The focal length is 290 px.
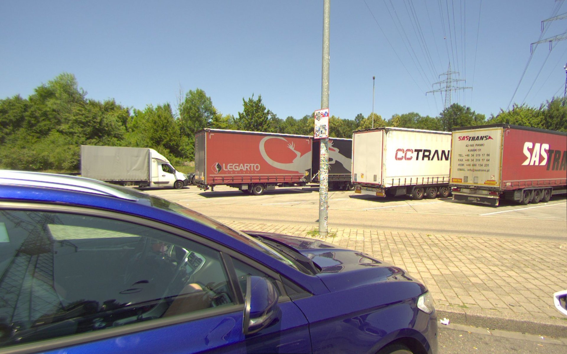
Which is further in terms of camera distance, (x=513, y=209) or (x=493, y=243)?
(x=513, y=209)

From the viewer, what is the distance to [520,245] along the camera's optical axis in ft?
19.3

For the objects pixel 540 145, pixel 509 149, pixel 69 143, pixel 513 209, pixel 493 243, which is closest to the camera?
pixel 493 243

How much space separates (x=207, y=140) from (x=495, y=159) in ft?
50.2

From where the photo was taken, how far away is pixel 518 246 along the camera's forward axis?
5741 millimetres

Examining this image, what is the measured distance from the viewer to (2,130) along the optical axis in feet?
121

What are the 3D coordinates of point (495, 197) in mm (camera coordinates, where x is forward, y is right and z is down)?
(18094, 13060, 1085)

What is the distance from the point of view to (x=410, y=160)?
17.0 metres

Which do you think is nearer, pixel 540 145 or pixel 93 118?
pixel 540 145

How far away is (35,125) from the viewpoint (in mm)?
38468

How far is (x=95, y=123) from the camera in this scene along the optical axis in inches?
1410

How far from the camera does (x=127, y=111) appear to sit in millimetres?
45359

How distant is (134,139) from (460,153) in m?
35.4

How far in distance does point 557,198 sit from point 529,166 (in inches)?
154

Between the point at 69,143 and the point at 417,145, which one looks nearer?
the point at 417,145

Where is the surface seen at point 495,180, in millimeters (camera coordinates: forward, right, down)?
(14424, 10401, 69)

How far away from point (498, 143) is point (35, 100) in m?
55.1

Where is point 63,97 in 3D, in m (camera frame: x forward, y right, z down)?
(40.31, -30.81, -10.89)

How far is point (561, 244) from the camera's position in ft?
19.4

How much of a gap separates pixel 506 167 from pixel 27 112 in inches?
2015

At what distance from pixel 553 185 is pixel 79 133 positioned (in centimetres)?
4625

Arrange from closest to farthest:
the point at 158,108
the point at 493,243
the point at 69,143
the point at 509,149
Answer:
the point at 493,243, the point at 509,149, the point at 69,143, the point at 158,108

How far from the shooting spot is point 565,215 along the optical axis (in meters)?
11.7
